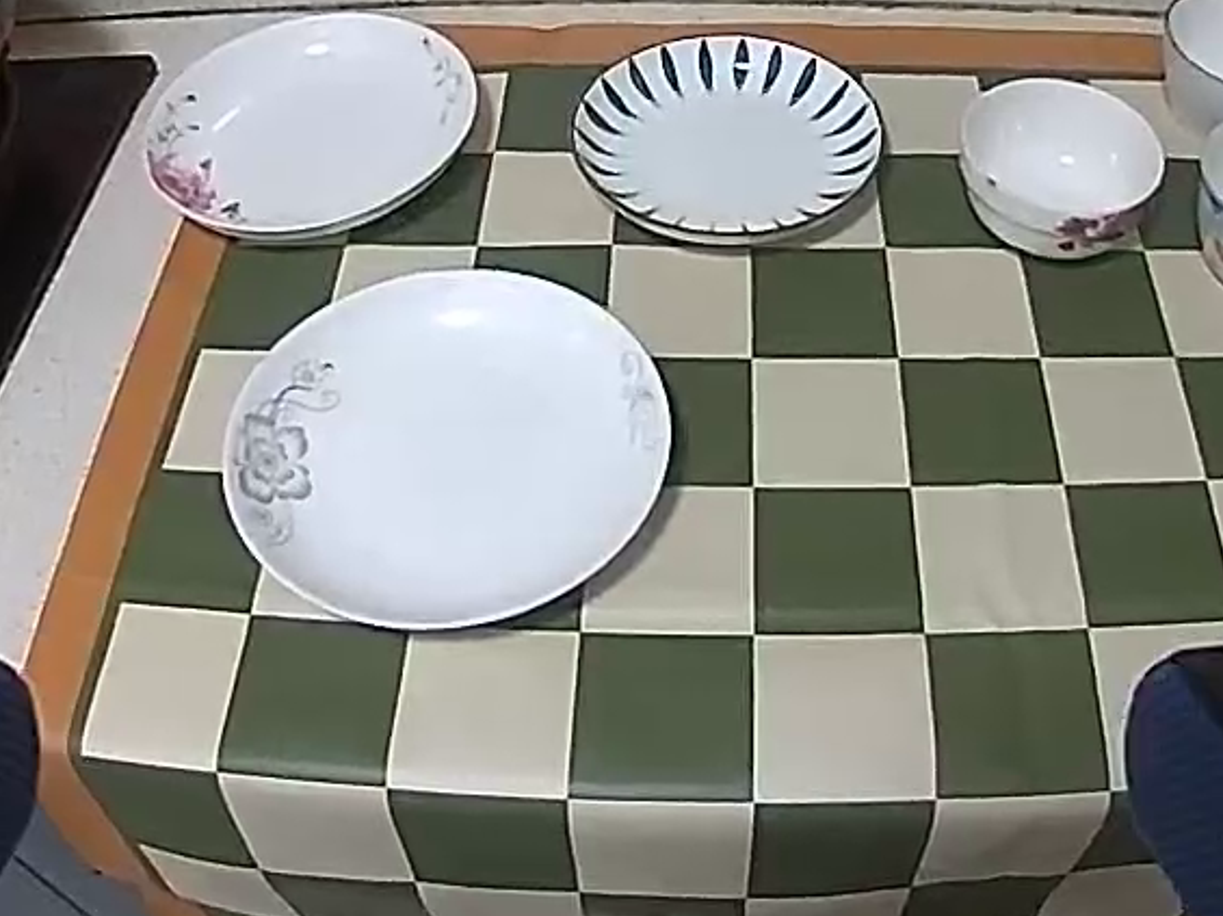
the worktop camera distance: 580 mm
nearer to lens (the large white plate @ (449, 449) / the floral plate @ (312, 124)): The large white plate
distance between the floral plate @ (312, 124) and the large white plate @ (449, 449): 281 mm
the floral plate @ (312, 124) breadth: 202 mm
